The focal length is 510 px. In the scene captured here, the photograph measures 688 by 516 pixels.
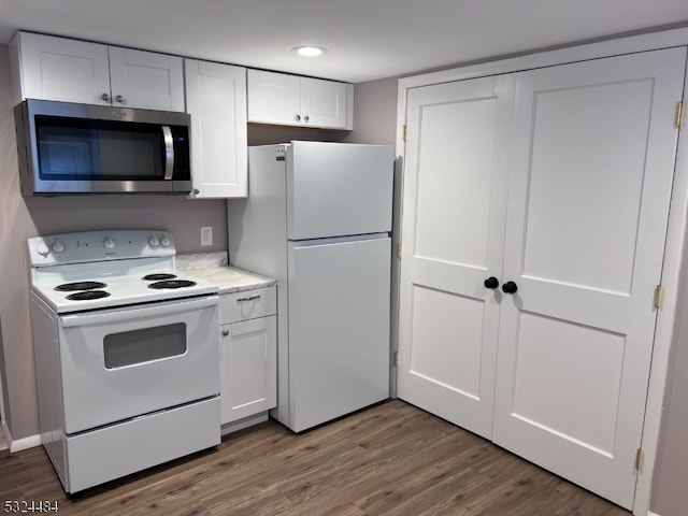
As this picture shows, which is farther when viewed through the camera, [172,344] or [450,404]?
[450,404]

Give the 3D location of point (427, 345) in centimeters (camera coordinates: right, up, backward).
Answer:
(52, -54, -318)

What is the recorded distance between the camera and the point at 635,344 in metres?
2.21

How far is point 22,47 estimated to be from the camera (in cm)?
221

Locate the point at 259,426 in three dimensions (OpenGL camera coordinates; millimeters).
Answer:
(-501, -1000, -3039)

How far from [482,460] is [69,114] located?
2.65 meters

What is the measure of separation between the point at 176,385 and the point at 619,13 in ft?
8.13

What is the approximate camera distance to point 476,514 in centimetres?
230

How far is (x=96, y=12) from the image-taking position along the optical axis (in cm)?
197

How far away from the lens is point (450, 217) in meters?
2.92

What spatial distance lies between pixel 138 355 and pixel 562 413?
6.79 ft

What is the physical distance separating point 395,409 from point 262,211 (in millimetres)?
1514

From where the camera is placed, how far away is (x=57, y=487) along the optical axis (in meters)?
2.40

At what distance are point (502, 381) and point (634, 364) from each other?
27.6 inches

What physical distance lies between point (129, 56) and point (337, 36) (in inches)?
41.3

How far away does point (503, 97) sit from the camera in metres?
2.60

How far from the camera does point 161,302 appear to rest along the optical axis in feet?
7.91

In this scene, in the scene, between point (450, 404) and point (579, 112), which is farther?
point (450, 404)

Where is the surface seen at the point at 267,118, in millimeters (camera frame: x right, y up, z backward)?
(-455, 824, -3027)

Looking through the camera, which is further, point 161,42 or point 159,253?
point 159,253

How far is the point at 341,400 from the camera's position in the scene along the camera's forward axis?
310 centimetres
